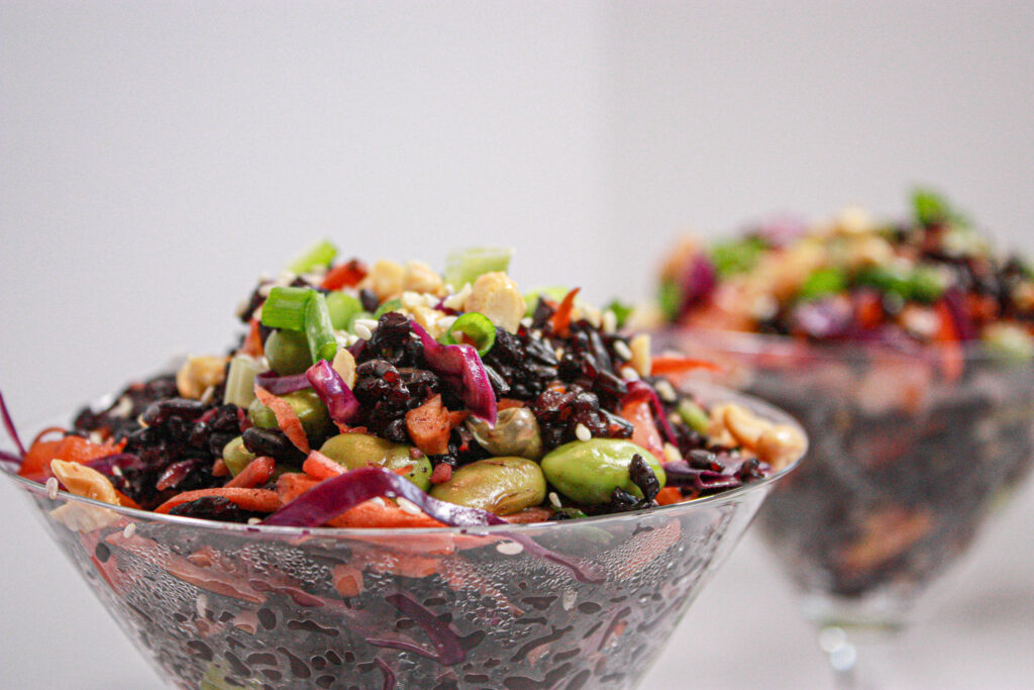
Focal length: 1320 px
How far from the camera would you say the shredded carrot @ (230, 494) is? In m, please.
0.179

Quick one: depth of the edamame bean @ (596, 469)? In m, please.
0.182

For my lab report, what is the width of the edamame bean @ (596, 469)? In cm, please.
0.9

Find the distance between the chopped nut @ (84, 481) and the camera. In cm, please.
18.5

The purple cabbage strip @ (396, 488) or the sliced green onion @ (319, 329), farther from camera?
sliced green onion

